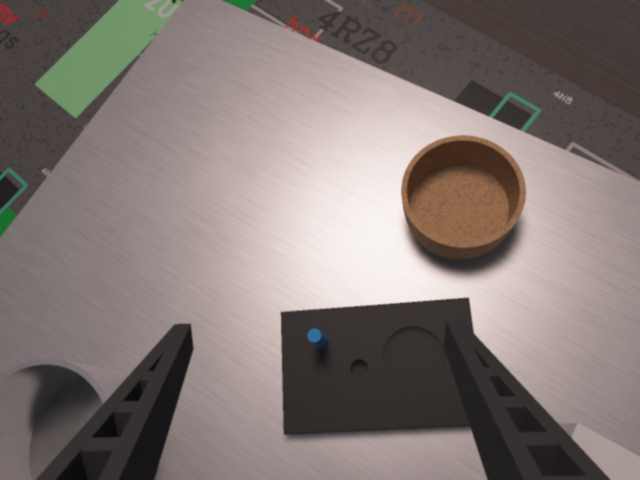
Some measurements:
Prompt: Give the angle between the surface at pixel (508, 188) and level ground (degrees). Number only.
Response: 84

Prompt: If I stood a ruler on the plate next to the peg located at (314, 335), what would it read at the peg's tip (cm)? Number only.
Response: 3.0

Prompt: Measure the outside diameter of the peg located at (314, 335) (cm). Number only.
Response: 0.7

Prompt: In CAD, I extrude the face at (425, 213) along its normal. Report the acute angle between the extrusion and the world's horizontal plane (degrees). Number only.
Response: 90

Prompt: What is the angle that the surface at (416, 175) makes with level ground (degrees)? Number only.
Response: 86

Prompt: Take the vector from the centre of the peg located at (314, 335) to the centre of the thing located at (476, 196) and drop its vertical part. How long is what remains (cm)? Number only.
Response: 11.9

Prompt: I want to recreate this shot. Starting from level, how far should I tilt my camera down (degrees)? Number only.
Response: 70

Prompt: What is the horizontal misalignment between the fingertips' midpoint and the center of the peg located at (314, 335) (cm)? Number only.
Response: 3.8

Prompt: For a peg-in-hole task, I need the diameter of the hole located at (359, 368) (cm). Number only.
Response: 1.0

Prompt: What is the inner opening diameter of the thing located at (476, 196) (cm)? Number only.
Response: 6.4

